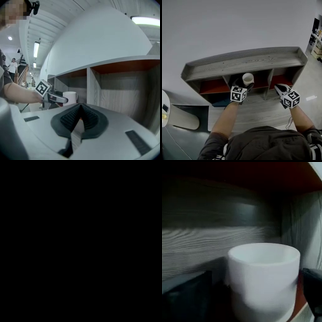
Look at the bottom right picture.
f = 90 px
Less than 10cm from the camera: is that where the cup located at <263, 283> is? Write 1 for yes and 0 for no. 1
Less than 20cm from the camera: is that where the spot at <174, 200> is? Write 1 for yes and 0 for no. 1
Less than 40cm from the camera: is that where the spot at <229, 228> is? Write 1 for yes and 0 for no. 1
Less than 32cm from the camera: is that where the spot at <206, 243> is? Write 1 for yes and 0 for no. 1
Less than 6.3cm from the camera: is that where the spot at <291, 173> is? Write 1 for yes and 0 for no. 0
